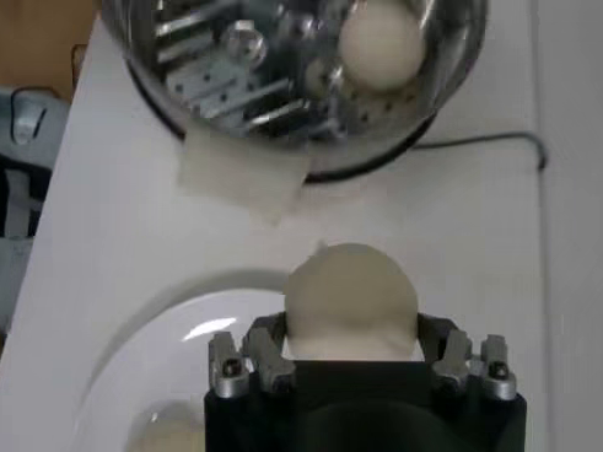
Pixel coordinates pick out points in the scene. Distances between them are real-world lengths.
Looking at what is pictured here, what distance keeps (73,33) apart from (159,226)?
1179 mm

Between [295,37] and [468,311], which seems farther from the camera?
[468,311]

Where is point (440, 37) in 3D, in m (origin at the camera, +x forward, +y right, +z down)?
(0.340, 0.121, -0.164)

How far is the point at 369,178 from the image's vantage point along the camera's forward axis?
19.79 inches

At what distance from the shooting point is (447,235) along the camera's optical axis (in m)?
0.496

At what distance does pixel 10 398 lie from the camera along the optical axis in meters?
0.413

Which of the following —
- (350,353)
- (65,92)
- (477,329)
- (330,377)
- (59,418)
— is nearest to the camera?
(330,377)

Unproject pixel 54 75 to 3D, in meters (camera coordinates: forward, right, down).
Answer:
(1.278, -0.747, -0.457)

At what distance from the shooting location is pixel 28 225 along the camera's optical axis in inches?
36.26

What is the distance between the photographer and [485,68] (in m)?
0.560

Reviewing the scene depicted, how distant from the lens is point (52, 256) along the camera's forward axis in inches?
17.63

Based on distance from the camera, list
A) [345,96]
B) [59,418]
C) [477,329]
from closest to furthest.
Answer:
[345,96] < [59,418] < [477,329]

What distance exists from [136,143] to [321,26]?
254mm

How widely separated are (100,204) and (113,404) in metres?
0.212

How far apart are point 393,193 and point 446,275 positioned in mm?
121

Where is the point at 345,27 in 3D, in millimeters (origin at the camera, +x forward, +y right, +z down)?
(344, 39, -171)

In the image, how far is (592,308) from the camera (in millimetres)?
492

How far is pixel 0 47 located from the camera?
1.281 m

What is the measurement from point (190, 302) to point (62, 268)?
0.146m

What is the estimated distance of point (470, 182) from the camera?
0.516 meters

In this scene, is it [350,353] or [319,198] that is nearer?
[350,353]

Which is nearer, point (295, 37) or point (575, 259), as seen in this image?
point (295, 37)

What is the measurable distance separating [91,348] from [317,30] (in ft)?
1.277
